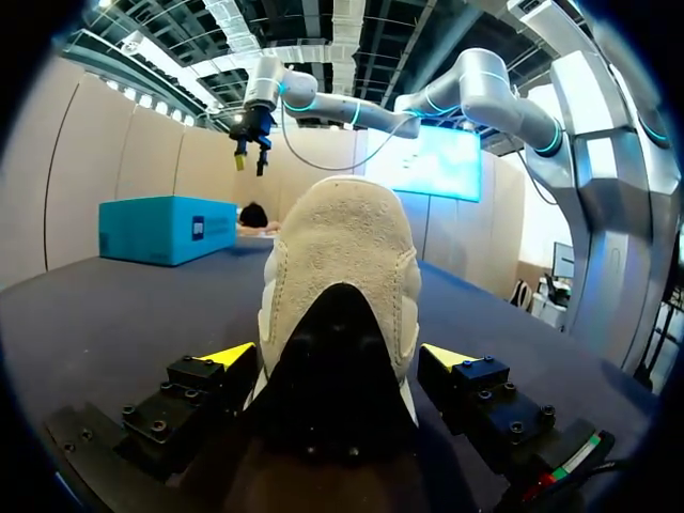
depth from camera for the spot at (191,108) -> Looks like 3.54 m.
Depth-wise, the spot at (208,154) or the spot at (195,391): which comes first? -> That would be the spot at (195,391).
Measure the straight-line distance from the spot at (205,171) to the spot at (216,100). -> It comes to 3.48 m.
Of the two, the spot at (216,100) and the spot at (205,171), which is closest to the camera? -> The nearer one is the spot at (205,171).
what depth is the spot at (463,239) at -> That's 2.12 m.
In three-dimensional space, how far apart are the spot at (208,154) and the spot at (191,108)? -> I'd say 3.44 m.
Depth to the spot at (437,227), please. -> Looks like 2.11 m.
